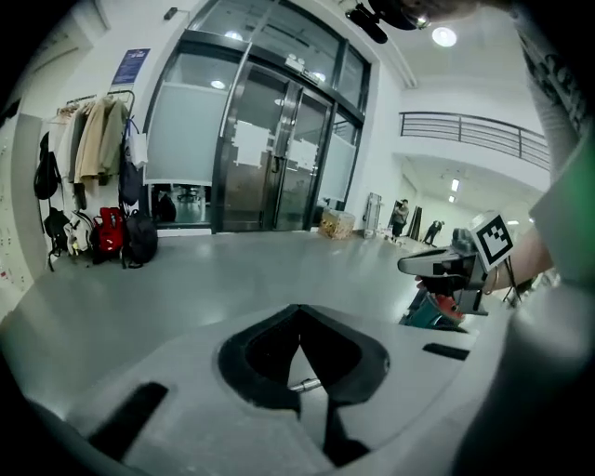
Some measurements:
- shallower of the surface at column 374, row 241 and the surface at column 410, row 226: The surface at column 374, row 241.
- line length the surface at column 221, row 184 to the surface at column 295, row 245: 1.30 metres.
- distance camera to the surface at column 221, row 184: 1.65 metres.
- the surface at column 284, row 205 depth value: 2.32 metres.
